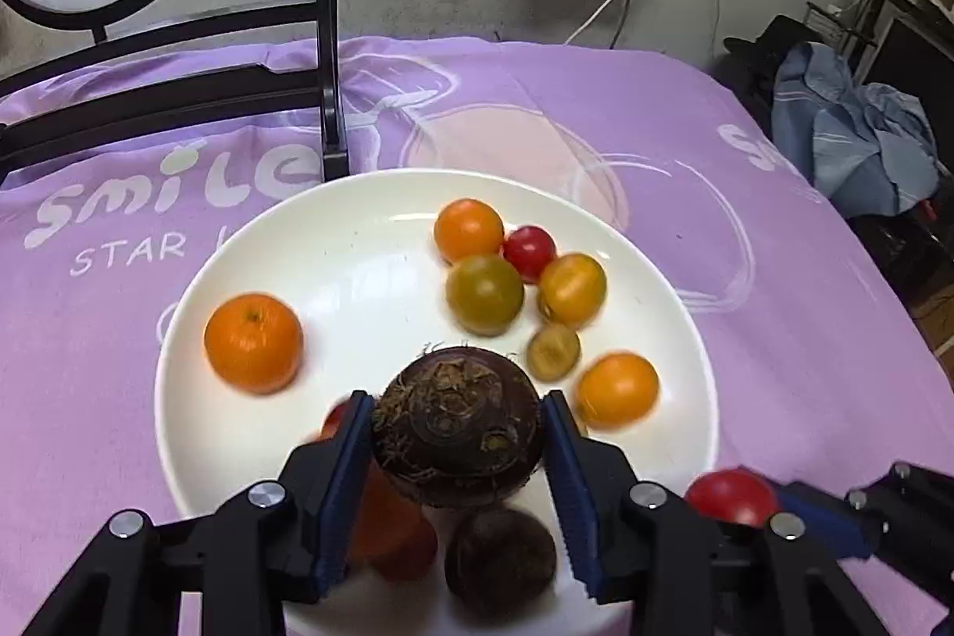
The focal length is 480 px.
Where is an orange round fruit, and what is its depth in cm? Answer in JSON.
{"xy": [468, 230], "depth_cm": 25.1}
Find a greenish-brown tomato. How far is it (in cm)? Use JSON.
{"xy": [484, 292], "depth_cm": 22.5}
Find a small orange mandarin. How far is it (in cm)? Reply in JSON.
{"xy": [252, 341], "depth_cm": 18.7}
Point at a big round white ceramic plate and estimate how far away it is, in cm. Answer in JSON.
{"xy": [244, 434], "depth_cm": 19.1}
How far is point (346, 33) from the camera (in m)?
0.879
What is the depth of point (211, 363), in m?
0.191
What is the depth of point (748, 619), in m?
0.056
